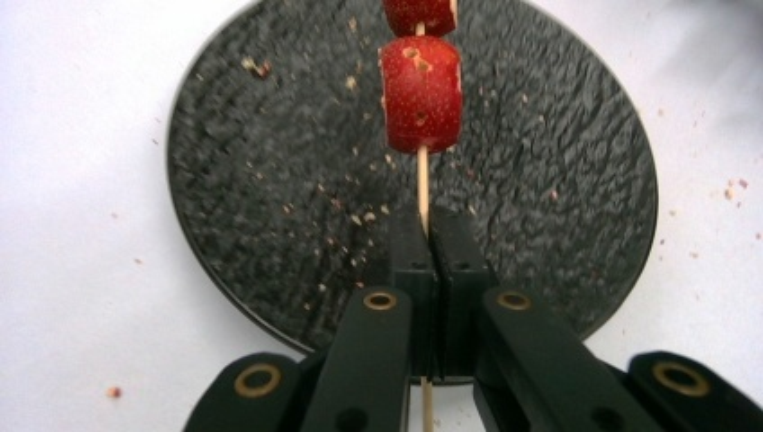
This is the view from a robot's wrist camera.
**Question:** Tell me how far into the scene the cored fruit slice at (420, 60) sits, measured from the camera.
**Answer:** 9 cm

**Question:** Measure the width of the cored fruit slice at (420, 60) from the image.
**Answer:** 2 cm

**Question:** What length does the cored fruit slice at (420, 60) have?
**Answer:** 3 cm

